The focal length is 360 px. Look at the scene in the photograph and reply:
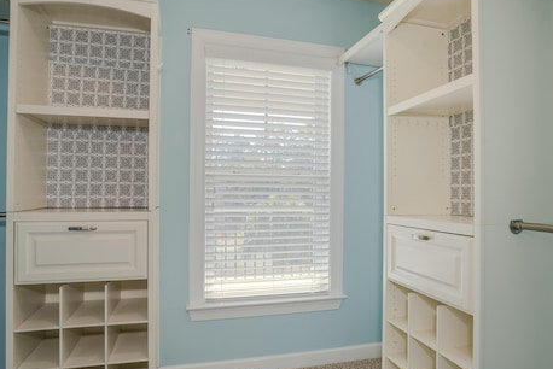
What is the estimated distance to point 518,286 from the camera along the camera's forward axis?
1.40 m

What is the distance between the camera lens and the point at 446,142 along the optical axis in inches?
79.5

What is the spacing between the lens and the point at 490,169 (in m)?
1.36

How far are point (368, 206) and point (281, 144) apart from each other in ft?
2.63

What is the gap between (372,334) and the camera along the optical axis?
2650 millimetres

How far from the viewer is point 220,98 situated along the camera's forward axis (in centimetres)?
235

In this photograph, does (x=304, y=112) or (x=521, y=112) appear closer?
(x=521, y=112)

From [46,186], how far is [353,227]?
6.41 ft

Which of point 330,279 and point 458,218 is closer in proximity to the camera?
point 458,218

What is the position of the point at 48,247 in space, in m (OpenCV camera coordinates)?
(-1.05, 0.29, 1.69)

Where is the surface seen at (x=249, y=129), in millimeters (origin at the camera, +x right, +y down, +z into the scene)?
(-178, -363, 2391)

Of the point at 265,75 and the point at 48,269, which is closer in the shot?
the point at 48,269

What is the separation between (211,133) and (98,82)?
710mm

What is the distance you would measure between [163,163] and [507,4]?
190 centimetres

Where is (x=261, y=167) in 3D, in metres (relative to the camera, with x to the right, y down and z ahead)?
(-0.10, -0.12, 2.41)

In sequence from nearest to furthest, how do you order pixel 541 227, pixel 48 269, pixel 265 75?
pixel 541 227 < pixel 48 269 < pixel 265 75

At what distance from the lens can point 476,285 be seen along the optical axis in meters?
1.36

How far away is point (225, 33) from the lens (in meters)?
2.33

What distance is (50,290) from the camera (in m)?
2.04

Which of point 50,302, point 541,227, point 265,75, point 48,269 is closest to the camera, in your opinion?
point 541,227

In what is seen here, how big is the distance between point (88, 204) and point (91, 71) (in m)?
0.77

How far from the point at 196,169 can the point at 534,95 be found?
178cm

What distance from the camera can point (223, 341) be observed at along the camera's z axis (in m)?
2.36
